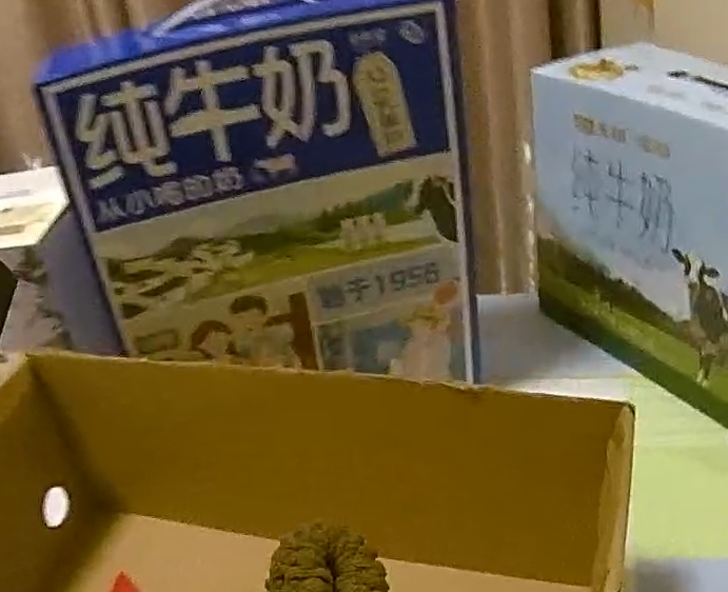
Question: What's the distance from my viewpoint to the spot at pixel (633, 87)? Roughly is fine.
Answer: 47 cm

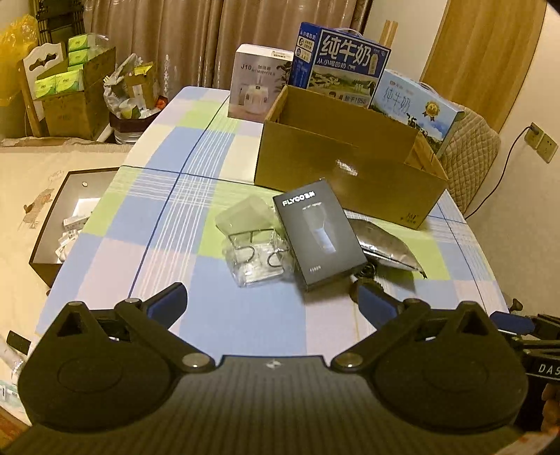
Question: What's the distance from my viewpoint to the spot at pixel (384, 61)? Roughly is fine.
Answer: 54 cm

